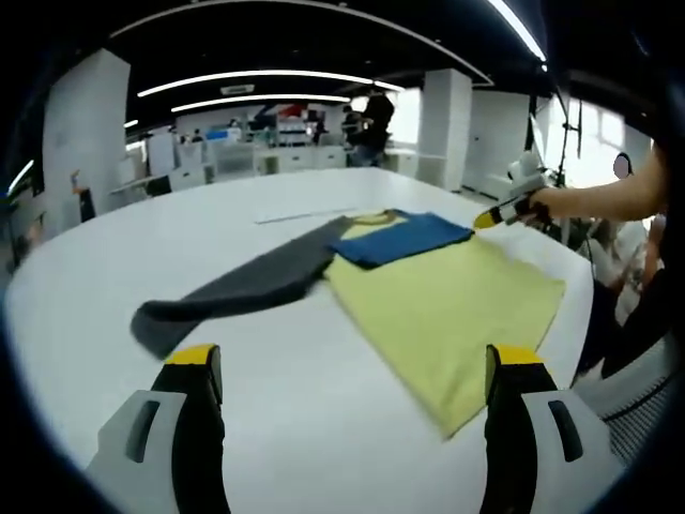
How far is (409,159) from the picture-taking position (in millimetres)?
2933

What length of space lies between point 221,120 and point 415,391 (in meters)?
7.03

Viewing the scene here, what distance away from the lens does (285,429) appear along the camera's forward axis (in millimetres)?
127

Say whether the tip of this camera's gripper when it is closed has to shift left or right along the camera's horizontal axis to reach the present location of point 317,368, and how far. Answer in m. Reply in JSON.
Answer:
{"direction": "left", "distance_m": 0.029}

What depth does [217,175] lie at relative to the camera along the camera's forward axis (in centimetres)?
190.0

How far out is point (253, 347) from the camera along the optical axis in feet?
0.64

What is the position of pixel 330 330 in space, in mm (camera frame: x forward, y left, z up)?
(224, 23, -82)

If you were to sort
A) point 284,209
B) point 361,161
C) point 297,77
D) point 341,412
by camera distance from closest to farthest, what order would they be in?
point 341,412 → point 284,209 → point 361,161 → point 297,77

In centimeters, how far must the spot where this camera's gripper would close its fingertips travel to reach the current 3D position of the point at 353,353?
8.9

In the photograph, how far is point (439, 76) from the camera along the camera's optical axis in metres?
3.37

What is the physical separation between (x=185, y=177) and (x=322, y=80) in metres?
5.07

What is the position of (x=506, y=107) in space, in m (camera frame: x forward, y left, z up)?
(3.258, -3.277, 3.047)

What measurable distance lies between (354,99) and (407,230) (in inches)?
263.65

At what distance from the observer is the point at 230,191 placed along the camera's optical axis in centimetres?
72.0

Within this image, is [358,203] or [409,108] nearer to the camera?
[358,203]

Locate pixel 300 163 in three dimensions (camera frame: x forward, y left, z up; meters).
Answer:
(2.290, 0.565, 0.950)

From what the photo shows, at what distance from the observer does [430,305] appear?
0.860 ft

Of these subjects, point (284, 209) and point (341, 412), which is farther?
point (284, 209)

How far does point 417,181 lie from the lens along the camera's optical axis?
96.6 cm

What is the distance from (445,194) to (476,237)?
39.0cm

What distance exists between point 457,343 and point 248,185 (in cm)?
85.2

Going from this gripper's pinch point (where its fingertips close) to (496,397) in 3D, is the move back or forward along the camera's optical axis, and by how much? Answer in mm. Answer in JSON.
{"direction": "back", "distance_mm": 63}

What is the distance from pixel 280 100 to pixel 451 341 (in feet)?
23.00

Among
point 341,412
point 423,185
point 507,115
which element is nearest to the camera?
point 341,412

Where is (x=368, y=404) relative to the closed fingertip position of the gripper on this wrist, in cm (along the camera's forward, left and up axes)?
(2.9, -1.6, -7.3)

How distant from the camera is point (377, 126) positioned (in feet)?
7.20

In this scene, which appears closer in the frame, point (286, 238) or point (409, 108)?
point (286, 238)
